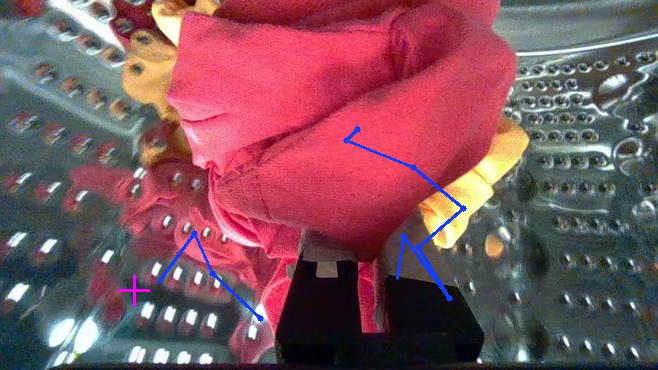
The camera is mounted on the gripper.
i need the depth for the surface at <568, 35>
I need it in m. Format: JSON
{"value_m": 0.251}
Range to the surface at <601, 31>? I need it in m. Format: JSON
{"value_m": 0.244}
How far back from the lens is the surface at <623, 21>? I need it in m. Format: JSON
{"value_m": 0.239}
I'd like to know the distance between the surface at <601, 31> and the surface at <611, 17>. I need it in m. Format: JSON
{"value_m": 0.010}
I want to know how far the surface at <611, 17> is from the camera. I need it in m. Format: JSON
{"value_m": 0.241}
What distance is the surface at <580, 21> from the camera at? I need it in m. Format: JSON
{"value_m": 0.245}
